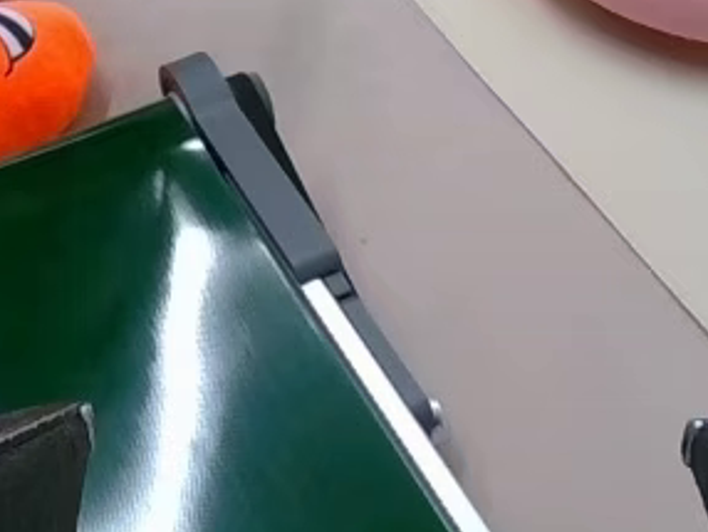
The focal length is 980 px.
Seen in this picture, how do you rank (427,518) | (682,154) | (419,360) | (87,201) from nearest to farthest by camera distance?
(427,518) → (87,201) → (419,360) → (682,154)

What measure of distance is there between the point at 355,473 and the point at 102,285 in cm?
8.2

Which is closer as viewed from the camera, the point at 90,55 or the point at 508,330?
the point at 508,330

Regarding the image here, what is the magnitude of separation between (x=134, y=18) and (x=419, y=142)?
0.132 metres

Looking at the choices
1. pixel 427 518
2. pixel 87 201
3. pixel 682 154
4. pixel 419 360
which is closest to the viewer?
pixel 427 518

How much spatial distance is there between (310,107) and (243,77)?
0.268ft

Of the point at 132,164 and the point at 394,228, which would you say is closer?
the point at 132,164

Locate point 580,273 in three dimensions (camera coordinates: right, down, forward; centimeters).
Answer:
(7.3, 0.3, 32.2)

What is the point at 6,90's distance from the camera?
329mm

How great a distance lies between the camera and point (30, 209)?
0.861ft

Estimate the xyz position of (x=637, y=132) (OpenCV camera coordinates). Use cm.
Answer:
(10.0, -4.7, 36.1)

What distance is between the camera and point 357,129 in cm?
36.5

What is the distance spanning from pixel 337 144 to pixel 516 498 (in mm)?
149

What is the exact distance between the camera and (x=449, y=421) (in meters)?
0.287

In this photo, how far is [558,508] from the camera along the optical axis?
0.882 feet

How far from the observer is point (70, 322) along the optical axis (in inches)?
9.40

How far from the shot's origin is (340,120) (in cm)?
36.8

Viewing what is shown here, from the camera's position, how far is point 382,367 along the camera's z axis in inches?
9.15

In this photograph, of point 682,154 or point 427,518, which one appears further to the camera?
point 682,154

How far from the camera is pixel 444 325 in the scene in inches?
12.17

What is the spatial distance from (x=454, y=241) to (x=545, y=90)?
0.081 metres

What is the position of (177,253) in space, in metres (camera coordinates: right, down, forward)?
(-0.045, -0.003, 0.252)

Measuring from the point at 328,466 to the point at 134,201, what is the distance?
0.311 feet
